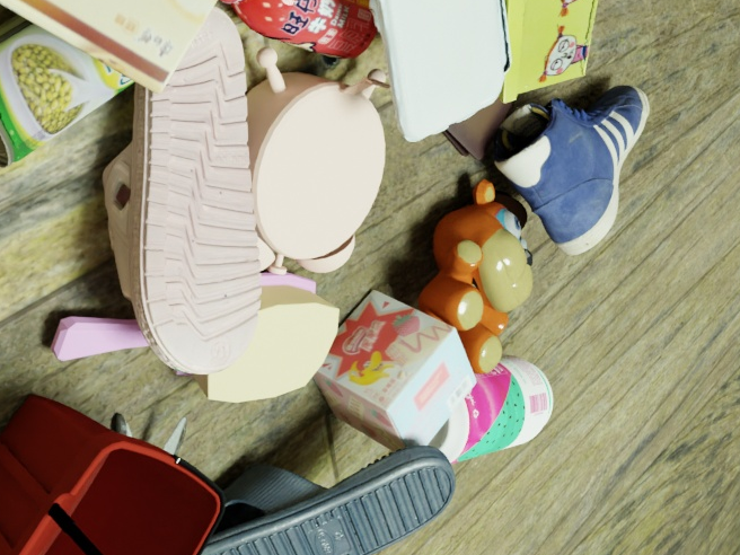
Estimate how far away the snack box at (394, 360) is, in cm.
86.7
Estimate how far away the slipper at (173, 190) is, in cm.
67.1
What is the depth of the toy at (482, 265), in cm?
91.4
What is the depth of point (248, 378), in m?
0.707
